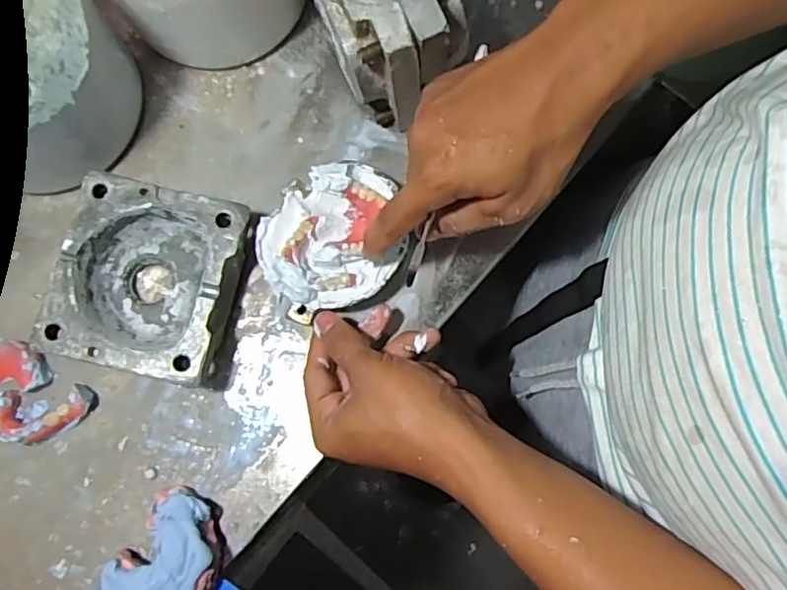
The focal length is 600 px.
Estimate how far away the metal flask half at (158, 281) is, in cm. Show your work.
Edges: (57, 258), (242, 300)
Physical span: about 13.2 cm
Span in the image = sqrt((242 - 57)^2 + (300 - 258)^2) = 190 px
Depth = focal length * physical span / span in the image = 600 * 13.2 / 190 = 41.7 cm
